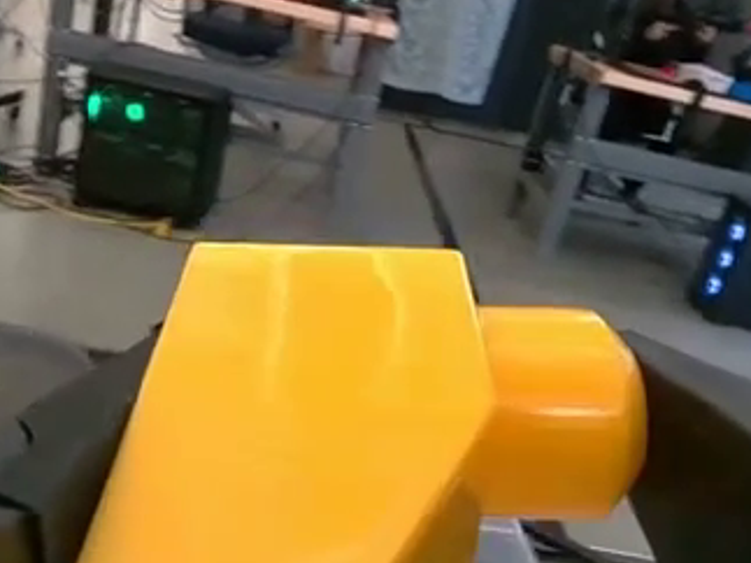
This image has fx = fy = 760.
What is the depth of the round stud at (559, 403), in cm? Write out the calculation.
Actual span ≈ 2.6 cm
Endpoints: (553, 520), (565, 309)
Span in pixels = √((565 − 553)² + (520 − 309)²) = 211 px
Depth = focal length × actual span / span in pixels = 760 × 2.6 / 211 = 9.4 cm
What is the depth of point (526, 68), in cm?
513.3
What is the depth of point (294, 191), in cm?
334.0
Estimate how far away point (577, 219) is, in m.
3.969
